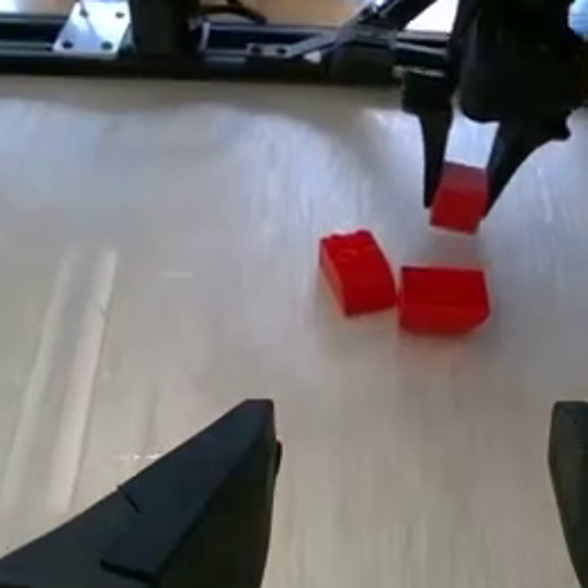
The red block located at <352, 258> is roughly 4 centimeters across.
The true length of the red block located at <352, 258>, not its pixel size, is 5 centimeters.
